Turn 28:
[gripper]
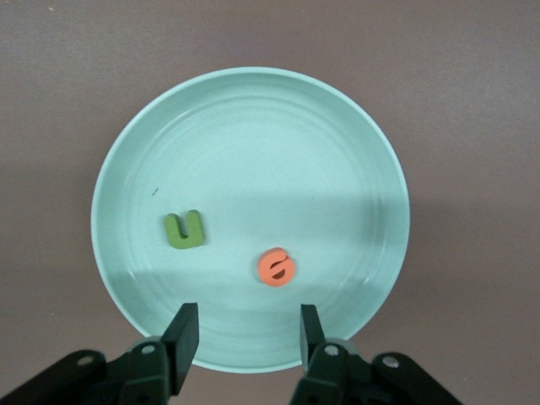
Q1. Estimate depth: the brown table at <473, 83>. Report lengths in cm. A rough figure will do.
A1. about 22 centimetres

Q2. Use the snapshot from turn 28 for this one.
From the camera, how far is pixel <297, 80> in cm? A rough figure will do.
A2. about 19 centimetres

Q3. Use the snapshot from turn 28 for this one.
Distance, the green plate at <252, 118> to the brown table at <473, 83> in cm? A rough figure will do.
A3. about 15 centimetres

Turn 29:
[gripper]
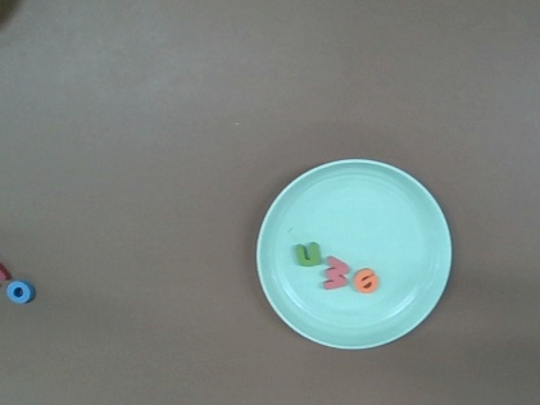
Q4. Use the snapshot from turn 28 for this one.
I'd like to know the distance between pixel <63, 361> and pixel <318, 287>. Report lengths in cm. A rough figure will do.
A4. about 17 centimetres

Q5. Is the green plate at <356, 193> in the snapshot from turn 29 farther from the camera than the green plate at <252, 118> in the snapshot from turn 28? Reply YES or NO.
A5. YES

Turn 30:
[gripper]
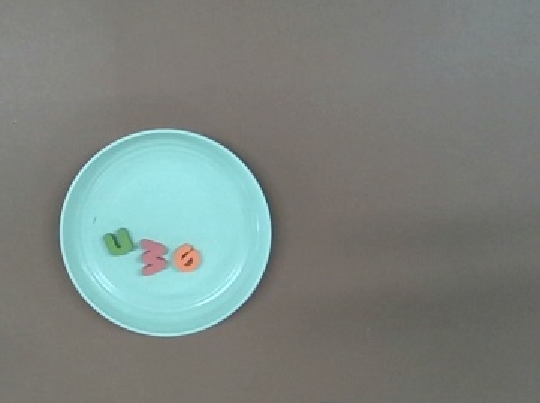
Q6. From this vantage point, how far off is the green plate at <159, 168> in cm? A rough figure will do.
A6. about 54 centimetres

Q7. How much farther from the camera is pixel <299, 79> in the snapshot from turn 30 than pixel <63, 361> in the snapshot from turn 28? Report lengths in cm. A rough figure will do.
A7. 45 centimetres

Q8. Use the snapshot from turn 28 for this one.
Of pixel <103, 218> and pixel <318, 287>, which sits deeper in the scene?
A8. pixel <318, 287>

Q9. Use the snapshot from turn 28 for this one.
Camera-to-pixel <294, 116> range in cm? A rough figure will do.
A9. about 21 centimetres

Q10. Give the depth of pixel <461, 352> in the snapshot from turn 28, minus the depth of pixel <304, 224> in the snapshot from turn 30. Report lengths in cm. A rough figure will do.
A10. -31 centimetres

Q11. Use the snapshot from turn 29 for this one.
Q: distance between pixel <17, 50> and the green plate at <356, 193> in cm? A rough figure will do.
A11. about 37 centimetres

